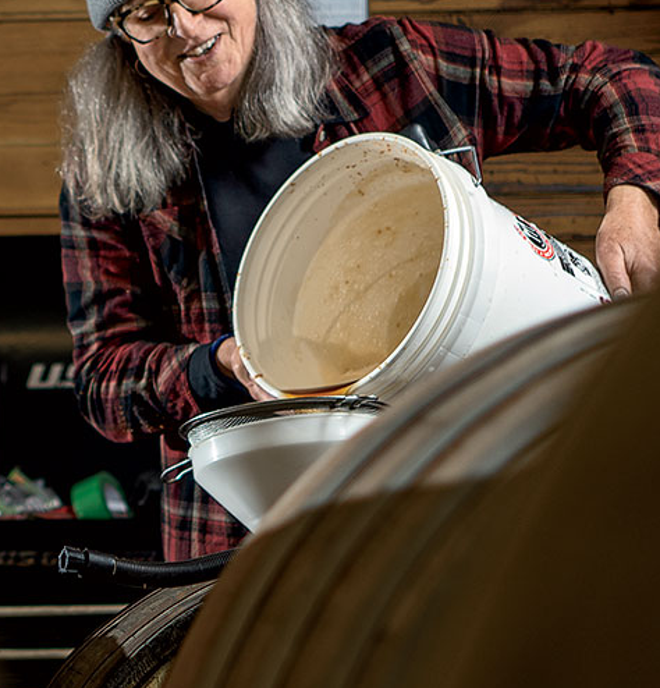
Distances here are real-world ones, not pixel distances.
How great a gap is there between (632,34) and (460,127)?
64.6 inches

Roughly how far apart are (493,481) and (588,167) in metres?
2.91

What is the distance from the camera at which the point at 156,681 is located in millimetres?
551

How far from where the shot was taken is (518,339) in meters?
0.28

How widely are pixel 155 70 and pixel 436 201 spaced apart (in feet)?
2.46

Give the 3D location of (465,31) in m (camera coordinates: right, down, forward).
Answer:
(0.18, -0.42, 1.77)

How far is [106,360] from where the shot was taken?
5.41 feet

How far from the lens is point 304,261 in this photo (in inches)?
40.9

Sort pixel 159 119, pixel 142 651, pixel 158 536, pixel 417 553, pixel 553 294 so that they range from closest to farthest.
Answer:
pixel 417 553
pixel 142 651
pixel 553 294
pixel 159 119
pixel 158 536

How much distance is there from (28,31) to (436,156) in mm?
2469

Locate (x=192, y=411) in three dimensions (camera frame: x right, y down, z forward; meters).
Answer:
(-0.16, 0.08, 1.52)

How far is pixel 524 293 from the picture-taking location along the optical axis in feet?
2.88

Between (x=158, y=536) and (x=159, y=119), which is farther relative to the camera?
(x=158, y=536)

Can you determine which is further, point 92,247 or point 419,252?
point 92,247

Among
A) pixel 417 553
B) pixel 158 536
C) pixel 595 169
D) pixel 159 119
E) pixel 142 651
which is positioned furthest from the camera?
pixel 595 169

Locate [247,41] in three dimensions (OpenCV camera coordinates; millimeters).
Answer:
(-104, -380, 1636)

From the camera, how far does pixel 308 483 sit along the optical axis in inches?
10.8

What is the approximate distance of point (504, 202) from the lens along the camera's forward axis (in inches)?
120

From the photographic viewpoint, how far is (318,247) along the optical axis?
3.40 feet

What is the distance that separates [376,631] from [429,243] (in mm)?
816

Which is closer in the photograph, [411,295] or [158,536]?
[411,295]

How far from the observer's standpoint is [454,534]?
23 centimetres

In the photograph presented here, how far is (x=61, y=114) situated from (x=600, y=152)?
0.77 meters
